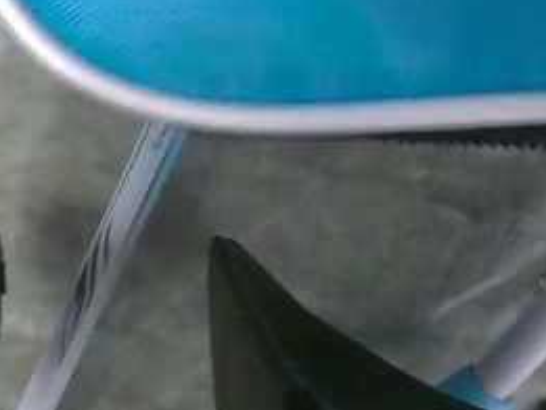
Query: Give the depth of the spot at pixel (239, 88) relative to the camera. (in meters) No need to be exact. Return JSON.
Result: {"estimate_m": 0.09}
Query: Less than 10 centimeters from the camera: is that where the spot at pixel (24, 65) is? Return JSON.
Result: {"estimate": false}
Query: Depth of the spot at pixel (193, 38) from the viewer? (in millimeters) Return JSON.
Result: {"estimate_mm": 91}
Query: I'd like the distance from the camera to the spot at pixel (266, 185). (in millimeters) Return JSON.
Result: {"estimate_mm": 149}
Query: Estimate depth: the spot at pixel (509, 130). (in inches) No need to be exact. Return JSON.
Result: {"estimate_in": 4}
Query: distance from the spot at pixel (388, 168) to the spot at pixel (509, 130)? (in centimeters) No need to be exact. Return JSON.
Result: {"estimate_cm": 5}
